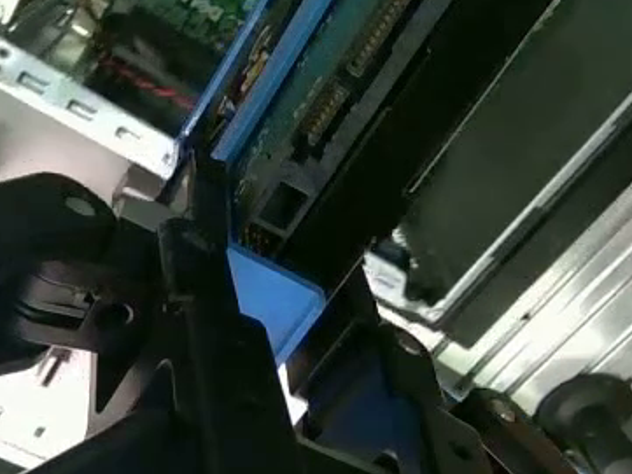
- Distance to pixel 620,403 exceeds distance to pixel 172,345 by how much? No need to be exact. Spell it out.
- five hundred twenty-two millimetres
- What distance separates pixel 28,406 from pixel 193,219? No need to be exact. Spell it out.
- five hundred fifteen millimetres
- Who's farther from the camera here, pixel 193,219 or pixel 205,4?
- pixel 205,4
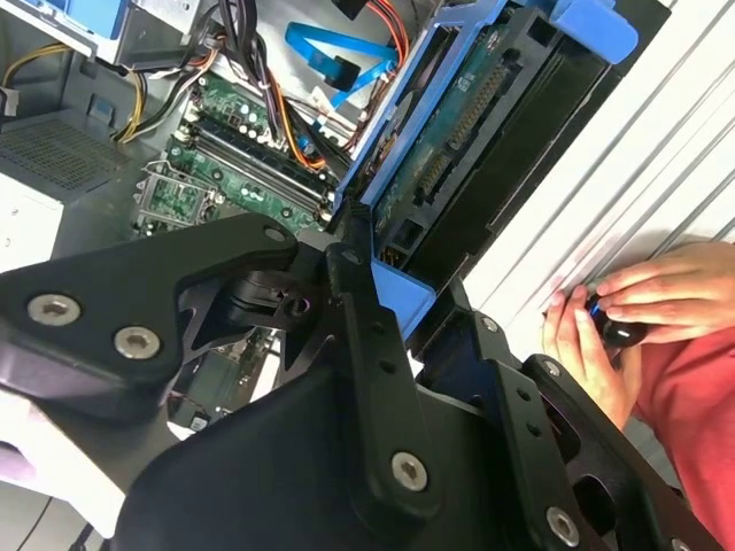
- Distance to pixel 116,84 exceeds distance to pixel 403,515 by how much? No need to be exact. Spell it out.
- three hundred fifty-seven millimetres
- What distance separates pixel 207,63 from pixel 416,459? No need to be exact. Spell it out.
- three hundred ninety-six millimetres
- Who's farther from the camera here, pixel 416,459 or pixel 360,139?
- pixel 360,139
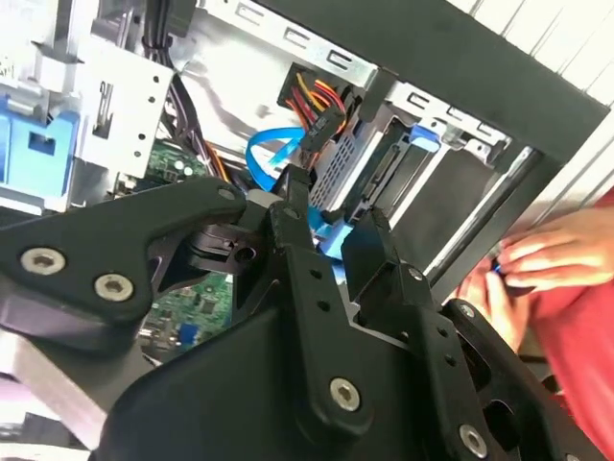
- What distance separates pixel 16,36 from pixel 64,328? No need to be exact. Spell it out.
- one hundred sixty-three millimetres
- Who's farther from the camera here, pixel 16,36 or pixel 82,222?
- pixel 16,36
